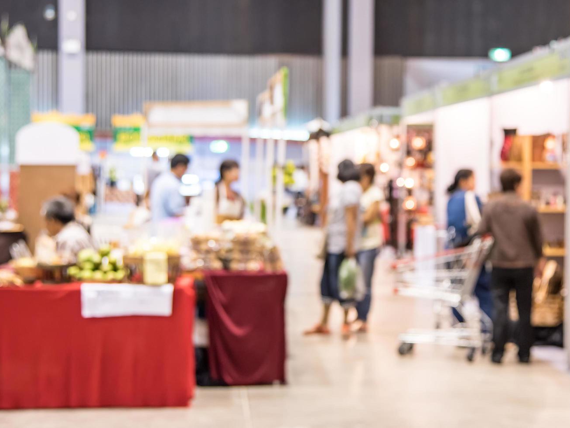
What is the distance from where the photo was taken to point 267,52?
43526 mm

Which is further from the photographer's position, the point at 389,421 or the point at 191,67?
the point at 191,67

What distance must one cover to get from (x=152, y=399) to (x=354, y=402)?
1.30 meters

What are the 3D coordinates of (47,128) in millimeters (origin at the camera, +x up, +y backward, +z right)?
(863, -15342, -2406)

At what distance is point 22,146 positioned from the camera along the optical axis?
15438mm

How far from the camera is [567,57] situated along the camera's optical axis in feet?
35.1

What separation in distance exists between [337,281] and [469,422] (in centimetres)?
412

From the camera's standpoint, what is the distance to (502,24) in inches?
1637

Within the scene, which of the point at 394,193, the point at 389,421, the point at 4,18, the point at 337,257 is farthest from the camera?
the point at 4,18

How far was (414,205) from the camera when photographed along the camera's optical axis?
77.7 feet

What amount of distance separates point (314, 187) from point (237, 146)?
764cm

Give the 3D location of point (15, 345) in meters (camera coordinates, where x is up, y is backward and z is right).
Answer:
(-0.74, -8.55, -1.52)

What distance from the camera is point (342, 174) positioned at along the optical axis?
1256cm

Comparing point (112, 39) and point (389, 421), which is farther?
point (112, 39)

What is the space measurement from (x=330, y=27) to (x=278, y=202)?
29.9 meters

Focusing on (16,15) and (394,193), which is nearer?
(394,193)

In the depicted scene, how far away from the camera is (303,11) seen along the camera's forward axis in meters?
43.4

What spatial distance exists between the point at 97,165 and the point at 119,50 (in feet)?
11.8

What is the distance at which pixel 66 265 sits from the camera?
8.90 meters

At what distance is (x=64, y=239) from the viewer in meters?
9.52

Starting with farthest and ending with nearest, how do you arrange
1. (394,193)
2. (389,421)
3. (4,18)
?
1. (4,18)
2. (394,193)
3. (389,421)

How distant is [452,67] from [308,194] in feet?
19.1

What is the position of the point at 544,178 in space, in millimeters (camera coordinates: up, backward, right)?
(351, -14930, 2559)
